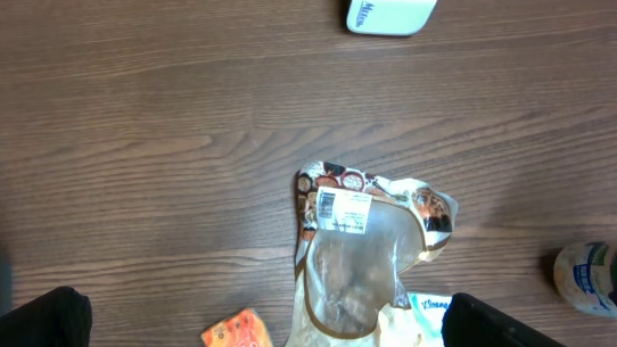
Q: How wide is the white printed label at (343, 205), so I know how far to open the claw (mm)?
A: 47 millimeters.
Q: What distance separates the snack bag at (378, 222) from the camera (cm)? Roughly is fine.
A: 31 centimeters.
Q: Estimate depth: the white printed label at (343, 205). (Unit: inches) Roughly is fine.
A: 13 inches.
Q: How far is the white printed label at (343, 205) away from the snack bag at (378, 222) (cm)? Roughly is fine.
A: 3 centimeters.
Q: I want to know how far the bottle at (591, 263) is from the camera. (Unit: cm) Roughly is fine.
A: 32 centimeters.
